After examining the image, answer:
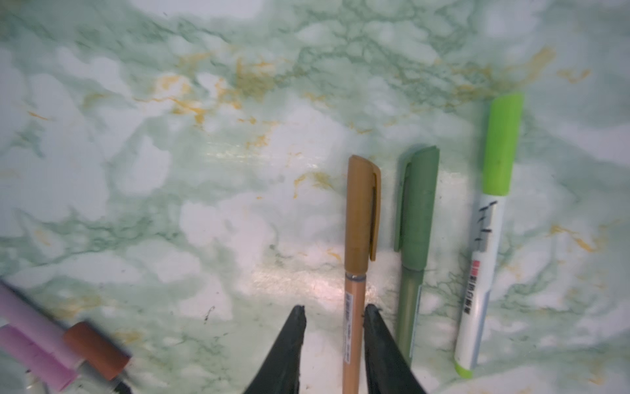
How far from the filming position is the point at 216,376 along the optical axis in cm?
14.9

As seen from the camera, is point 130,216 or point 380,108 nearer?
point 380,108

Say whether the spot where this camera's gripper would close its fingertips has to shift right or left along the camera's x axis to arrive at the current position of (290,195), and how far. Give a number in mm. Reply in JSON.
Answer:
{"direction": "left", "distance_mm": 23}

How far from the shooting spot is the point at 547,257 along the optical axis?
0.118m

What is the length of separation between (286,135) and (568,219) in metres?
0.152

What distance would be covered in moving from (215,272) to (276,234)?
4.7cm

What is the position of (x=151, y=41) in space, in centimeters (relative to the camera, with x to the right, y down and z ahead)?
(-9.5, -7.3, 11.5)

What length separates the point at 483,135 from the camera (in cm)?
11.0

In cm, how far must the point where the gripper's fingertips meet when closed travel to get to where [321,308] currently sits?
4.3

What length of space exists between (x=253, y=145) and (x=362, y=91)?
6.4 centimetres

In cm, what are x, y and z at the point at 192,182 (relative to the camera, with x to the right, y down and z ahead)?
(-8.1, -0.5, 12.6)

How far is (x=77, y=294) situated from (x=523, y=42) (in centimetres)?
29.2

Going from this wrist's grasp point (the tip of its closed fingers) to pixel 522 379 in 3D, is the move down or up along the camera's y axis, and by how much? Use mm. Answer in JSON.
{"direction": "down", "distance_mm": 56}

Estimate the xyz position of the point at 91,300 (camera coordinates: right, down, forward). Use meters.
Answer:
(-0.161, 0.068, 0.146)

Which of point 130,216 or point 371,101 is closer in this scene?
point 371,101

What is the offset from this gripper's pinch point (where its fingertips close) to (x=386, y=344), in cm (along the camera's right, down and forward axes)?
(1.8, -0.5, -2.5)

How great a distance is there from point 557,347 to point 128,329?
269mm

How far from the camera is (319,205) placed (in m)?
0.122

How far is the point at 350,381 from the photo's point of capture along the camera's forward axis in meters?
0.131

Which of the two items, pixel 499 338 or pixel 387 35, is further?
pixel 499 338

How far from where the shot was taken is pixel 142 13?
113mm

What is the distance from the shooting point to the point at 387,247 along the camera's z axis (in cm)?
12.3

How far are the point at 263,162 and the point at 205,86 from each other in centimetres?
4.8

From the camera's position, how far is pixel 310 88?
0.369 feet

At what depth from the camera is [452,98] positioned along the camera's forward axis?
10.8cm
